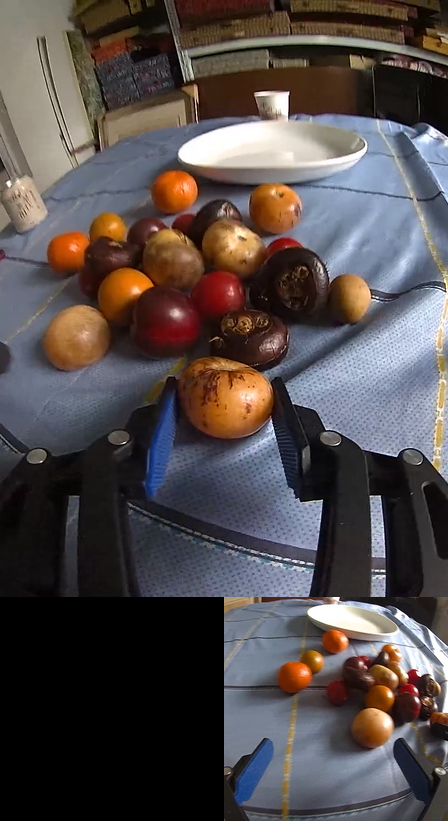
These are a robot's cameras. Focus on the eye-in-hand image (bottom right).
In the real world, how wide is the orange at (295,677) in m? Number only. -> 0.048
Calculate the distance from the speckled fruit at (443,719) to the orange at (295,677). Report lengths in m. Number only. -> 0.203
